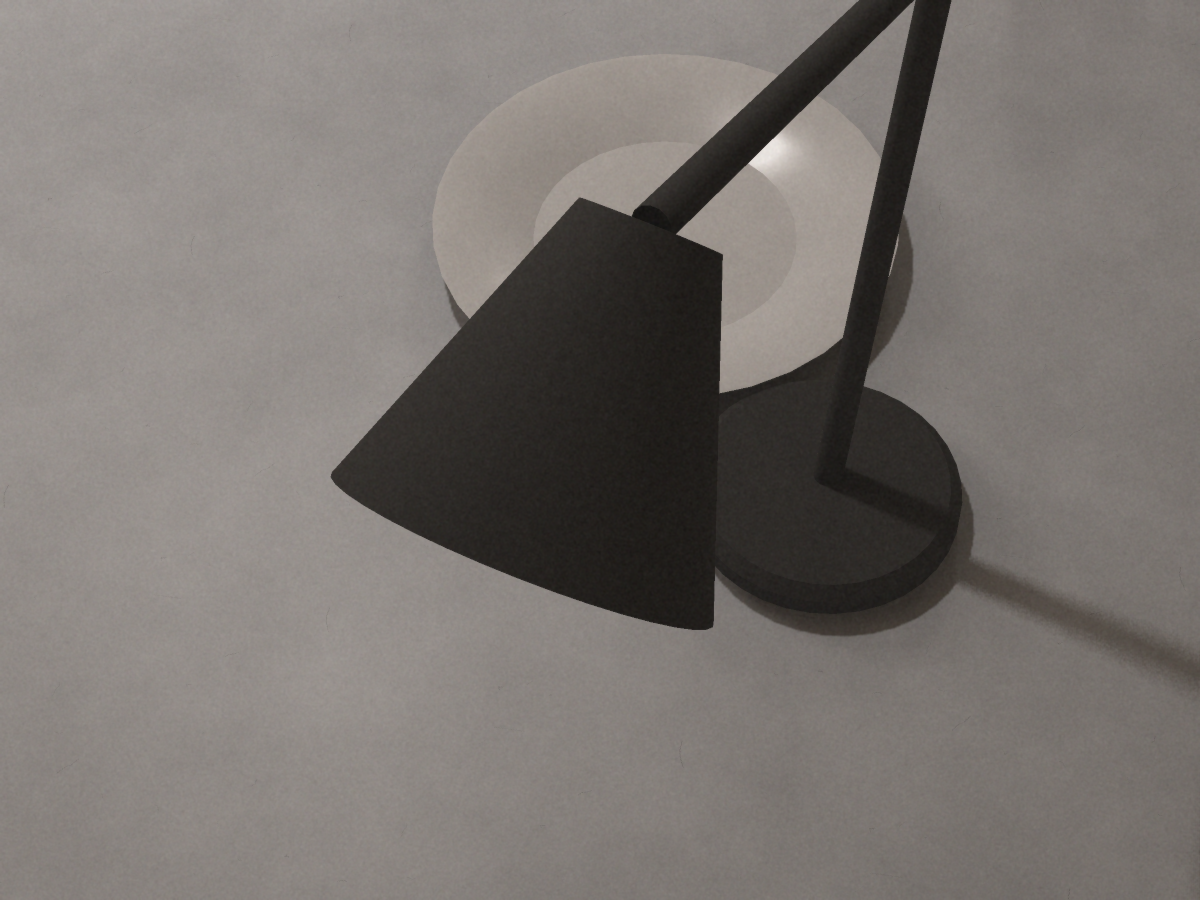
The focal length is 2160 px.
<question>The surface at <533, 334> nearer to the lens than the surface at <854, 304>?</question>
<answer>Yep.</answer>
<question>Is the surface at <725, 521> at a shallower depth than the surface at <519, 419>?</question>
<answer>Nope.</answer>
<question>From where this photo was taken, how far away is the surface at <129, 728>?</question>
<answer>82.6 centimetres.</answer>
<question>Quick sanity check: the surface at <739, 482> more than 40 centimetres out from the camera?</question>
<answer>Yep.</answer>
